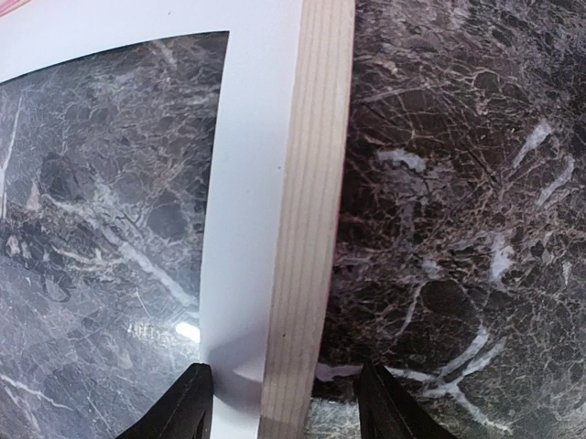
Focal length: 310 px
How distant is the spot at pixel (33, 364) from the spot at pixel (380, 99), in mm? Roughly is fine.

223 mm

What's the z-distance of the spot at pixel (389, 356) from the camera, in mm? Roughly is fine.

93 mm

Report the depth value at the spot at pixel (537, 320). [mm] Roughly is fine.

82 mm

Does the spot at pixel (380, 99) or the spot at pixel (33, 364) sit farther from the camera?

The spot at pixel (33, 364)

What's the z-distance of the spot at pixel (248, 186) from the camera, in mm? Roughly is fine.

98 mm

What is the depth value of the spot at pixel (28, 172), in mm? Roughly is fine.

121 mm

